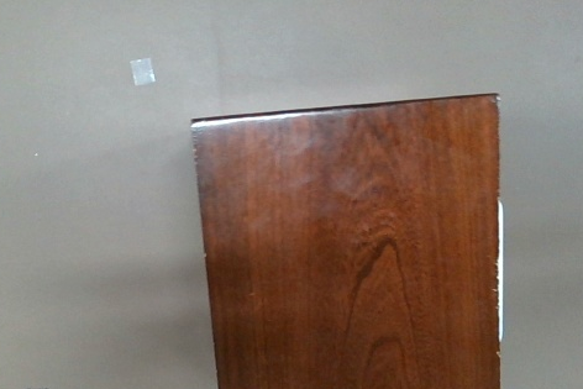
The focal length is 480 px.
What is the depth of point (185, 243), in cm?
61.4
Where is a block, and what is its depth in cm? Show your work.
Pixel: (351, 216)
Edge pixels: (210, 307), (497, 278)
Span in pixels = √((497 − 210)² + (307 − 278)²) = 288 px
Actual span ≈ 25.2 cm
Distance = focal length × actual span ÷ span in pixels = 480 × 25.2 ÷ 288 = 42.0 cm
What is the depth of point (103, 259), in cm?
61.3
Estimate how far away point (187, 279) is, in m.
0.621
